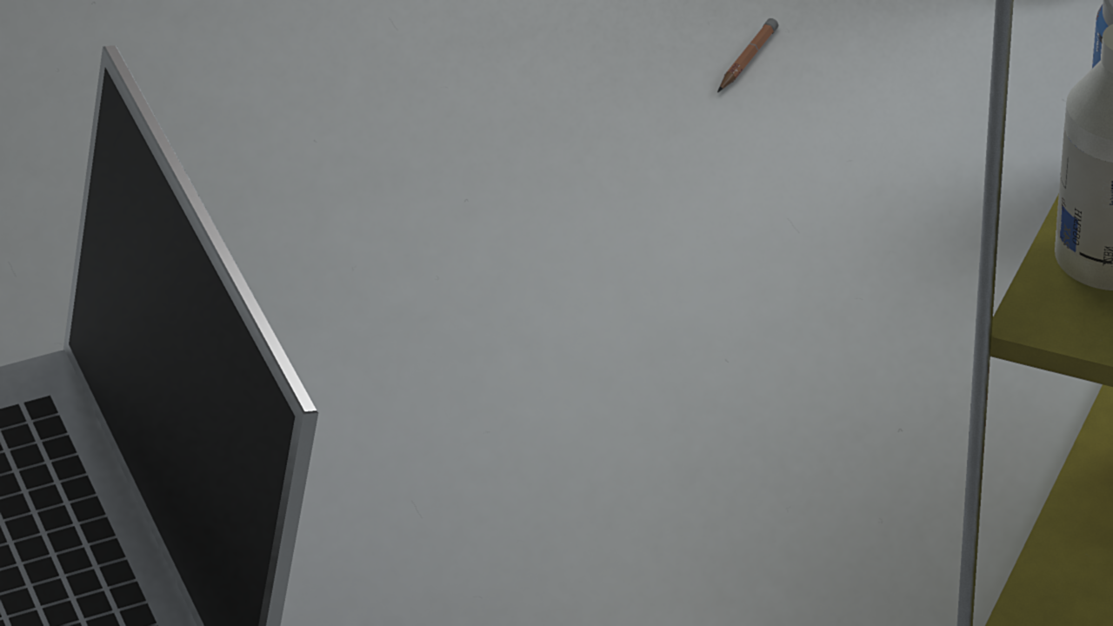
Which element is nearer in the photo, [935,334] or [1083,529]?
[1083,529]

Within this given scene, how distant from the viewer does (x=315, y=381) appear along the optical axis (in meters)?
2.211

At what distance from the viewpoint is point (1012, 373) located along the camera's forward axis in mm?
2203

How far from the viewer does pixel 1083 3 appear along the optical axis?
2.494m

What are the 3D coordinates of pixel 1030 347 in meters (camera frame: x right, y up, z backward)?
(0.232, -0.017, -1.840)

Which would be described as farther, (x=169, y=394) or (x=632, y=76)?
(x=632, y=76)

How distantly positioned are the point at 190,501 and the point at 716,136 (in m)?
0.515

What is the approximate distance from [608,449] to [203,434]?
27.0 centimetres

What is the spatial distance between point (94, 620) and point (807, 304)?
0.486 meters

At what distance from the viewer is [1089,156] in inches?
71.98

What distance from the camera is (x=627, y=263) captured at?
2291 mm

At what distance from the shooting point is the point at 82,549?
6.838 ft

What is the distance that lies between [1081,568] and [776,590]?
0.167m

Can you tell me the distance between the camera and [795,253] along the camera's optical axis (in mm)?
2295

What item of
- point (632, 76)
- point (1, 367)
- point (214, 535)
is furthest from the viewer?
point (632, 76)

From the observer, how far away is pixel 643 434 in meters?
2.168

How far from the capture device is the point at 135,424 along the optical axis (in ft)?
6.908

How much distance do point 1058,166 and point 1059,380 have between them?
0.681 ft

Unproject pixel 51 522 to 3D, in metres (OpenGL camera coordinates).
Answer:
(-0.282, -0.117, -2.102)

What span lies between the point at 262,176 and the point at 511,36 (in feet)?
0.702

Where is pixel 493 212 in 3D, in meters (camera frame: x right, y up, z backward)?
(-0.039, 0.062, -2.333)

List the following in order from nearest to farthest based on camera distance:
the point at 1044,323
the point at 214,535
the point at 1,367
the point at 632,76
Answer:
the point at 1044,323
the point at 214,535
the point at 1,367
the point at 632,76
